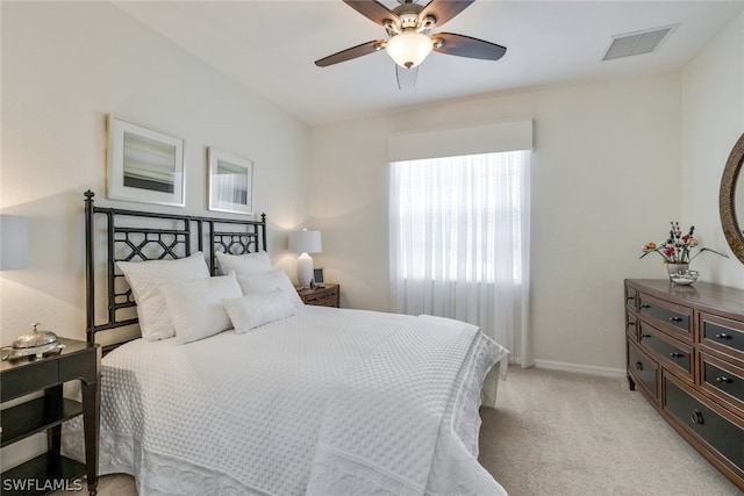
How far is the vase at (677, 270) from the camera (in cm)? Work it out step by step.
Opposite edges: (666, 268), (689, 268)
Real span ≈ 17.3 cm
Apparent span = 689 − 666 = 23 px
Focal length ≈ 340 px
Distance from the camera = focal length × real span / apparent span = 340 × 17.3 / 23 = 255.7 cm
